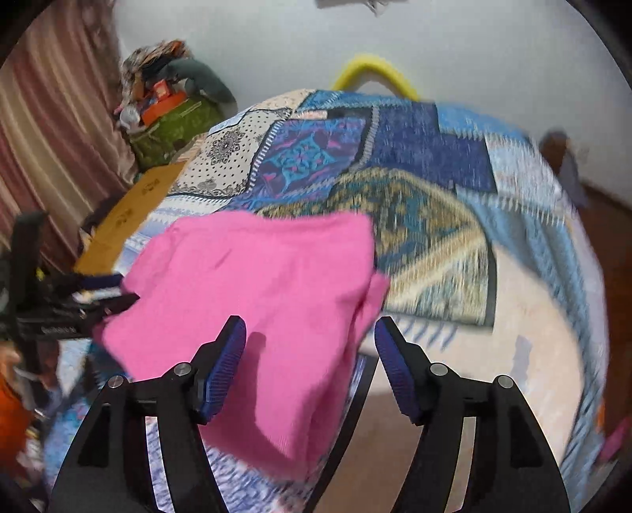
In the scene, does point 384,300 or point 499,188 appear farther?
point 499,188

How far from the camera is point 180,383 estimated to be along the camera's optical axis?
0.215 ft

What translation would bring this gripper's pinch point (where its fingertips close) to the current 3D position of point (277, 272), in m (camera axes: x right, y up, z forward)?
(-0.022, 0.030, 0.036)

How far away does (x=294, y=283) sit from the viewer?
6.18 inches

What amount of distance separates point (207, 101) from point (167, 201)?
123.3 centimetres

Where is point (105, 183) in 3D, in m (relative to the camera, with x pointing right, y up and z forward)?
(-1.359, 0.526, 1.143)

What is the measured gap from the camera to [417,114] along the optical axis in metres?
0.361

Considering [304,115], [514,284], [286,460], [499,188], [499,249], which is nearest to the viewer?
[286,460]

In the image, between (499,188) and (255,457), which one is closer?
(255,457)

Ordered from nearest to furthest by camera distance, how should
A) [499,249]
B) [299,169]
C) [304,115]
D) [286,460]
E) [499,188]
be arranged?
[286,460], [499,249], [499,188], [299,169], [304,115]

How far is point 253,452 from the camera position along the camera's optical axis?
3.66 inches

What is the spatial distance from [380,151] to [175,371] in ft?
1.244

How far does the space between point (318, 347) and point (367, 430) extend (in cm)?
5.8

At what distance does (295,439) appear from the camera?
0.319ft

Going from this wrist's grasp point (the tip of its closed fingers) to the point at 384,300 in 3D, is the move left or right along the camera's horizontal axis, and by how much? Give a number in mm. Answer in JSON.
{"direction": "right", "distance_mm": 50}

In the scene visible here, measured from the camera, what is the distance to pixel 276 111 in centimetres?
48.7

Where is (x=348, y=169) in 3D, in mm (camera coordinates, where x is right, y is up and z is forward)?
(52, 122, 303)

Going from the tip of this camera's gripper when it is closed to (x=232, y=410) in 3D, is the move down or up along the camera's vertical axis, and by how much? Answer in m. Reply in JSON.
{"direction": "down", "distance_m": 0.040}

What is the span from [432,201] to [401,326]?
0.396ft

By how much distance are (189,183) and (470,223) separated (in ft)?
1.691

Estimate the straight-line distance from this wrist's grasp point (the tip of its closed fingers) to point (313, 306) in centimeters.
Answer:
1.8

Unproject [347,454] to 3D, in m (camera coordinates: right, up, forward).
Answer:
(0.021, -0.107, 0.104)

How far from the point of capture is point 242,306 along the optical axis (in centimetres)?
15.6

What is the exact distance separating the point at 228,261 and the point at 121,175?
1.742m

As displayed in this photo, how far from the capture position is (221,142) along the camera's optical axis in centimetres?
49.9

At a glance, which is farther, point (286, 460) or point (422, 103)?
point (422, 103)

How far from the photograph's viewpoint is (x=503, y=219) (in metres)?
0.219
